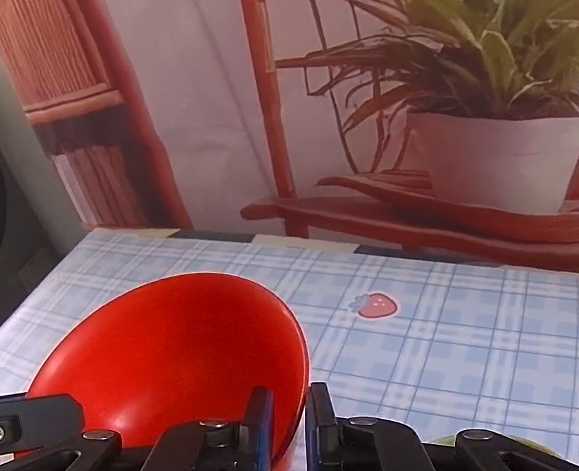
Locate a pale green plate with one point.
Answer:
(535, 447)

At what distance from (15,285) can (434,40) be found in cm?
127.6

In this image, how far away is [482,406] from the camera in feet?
0.85

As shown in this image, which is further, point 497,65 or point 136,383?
point 497,65

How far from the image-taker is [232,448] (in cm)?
9.3

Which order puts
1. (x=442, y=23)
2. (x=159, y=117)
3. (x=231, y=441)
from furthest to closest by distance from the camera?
(x=159, y=117), (x=442, y=23), (x=231, y=441)

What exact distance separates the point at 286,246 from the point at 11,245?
1.12 m

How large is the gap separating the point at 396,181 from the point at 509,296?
0.551 feet

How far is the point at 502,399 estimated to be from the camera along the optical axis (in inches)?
10.14

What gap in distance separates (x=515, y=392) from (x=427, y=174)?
224 mm

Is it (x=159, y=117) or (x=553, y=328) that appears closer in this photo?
(x=553, y=328)

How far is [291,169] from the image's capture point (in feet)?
1.63

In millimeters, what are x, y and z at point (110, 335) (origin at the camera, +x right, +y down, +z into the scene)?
(-70, 38, 194)

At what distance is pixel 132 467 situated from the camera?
0.271 ft

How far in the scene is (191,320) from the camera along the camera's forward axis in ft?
0.63

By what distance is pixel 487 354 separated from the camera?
0.934 feet

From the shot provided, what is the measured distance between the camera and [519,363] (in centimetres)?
27.3

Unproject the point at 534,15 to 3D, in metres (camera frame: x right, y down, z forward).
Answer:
(0.170, -0.155, 0.317)
